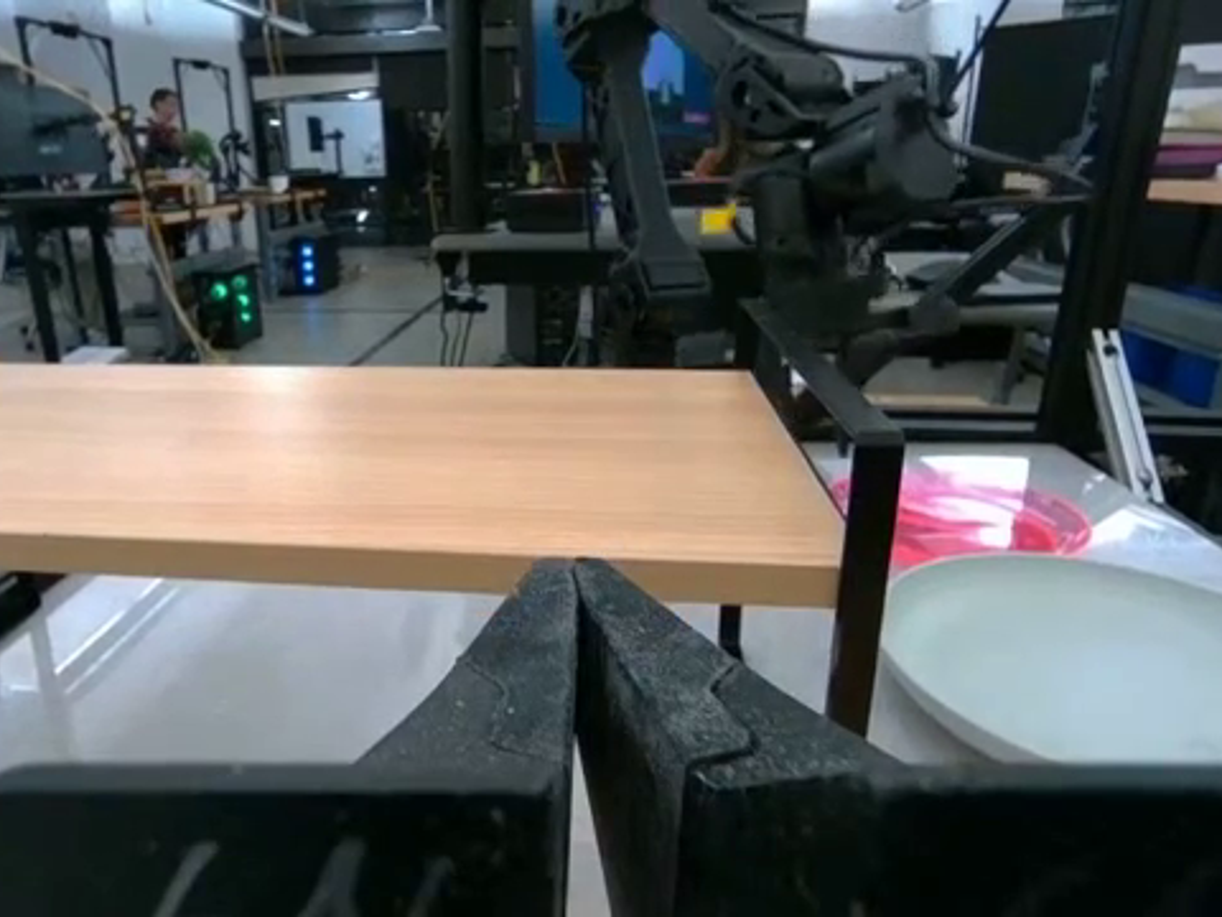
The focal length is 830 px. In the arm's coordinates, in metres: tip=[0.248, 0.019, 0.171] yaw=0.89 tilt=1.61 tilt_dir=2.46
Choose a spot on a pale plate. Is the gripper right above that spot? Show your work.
Pale plate: at (1078, 661)
Going straight down, the gripper lands: below the picture
Error right in the picture ≈ 0.272 m
Error up in the picture ≈ 0.258 m
Picture right, in the arm's axes = (cos(yaw), sin(yaw)) = (cos(0.89), sin(0.89)) = (0.629, 0.777)
Picture up, in the arm's axes = (-sin(yaw), cos(yaw)) = (-0.777, 0.629)
Move = error right * picture right + error up * picture up = 0.272 * (0.629, 0.777) + 0.258 * (-0.777, 0.629) = (-0.029, 0.374) m
New position = tip + move = (0.248, 0.019) + (-0.029, 0.374) = (0.219, 0.393) m
Length of the move = sqrt((-0.029)^2 + 0.374^2) = 0.375 m
Lined up (within 0.02 m)? 0.375 >= 0.02, so no
